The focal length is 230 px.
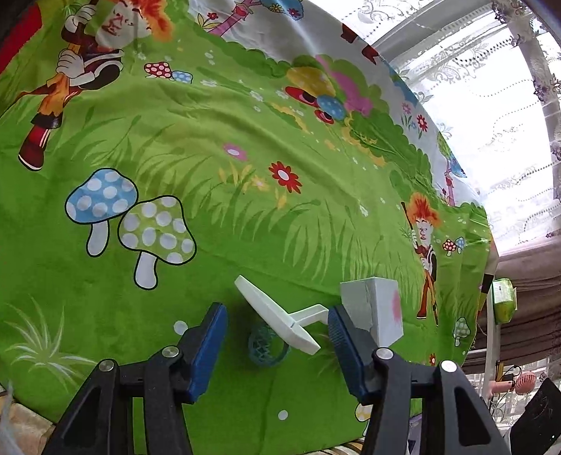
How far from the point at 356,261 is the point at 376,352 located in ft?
0.62

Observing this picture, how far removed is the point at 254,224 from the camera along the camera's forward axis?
19.5 cm

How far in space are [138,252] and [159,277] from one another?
0.02m

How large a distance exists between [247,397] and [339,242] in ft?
0.60

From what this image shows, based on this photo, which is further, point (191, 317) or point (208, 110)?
point (208, 110)

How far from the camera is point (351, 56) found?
0.34 meters

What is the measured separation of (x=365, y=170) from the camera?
0.35 meters

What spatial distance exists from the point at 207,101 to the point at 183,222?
147mm

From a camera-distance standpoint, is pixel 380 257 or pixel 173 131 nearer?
pixel 173 131

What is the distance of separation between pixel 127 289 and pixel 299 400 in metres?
0.16

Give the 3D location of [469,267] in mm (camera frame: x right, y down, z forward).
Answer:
(429, 79, 391)

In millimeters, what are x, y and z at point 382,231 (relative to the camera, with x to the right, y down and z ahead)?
(148, 4, 313)

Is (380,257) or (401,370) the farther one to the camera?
(380,257)

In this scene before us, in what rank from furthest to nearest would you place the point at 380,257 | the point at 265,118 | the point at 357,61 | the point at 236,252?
the point at 357,61
the point at 380,257
the point at 265,118
the point at 236,252

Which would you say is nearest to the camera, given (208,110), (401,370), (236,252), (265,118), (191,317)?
(401,370)

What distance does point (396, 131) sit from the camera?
40.8 cm

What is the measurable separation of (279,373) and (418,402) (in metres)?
0.29

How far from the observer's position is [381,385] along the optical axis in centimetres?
5.9

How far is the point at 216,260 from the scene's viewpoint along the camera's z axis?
0.542ft

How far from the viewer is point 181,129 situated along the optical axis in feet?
0.61

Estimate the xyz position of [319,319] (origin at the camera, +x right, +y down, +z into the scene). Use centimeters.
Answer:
(3.0, 6.9, 16.5)

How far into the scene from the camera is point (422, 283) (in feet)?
1.14

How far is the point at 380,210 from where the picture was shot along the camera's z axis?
1.083 feet
